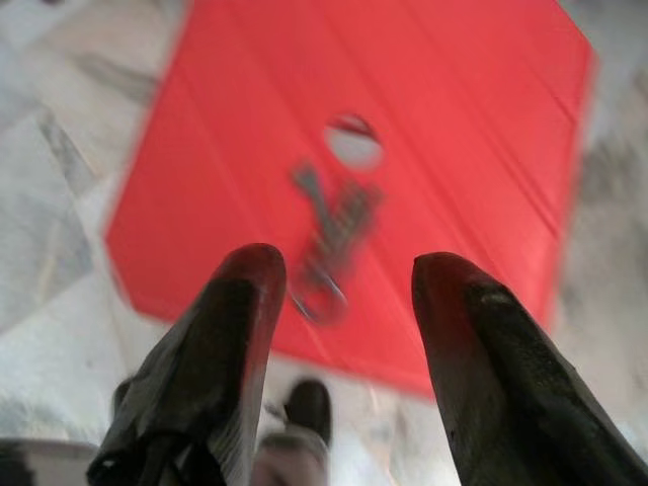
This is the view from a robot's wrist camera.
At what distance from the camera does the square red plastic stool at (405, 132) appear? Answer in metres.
0.231 m

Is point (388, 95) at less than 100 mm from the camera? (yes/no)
No

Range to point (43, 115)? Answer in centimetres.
73.5 cm

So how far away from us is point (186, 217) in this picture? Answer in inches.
9.2 in

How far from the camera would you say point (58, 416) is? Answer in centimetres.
63.3 cm

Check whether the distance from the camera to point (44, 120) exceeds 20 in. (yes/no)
Yes

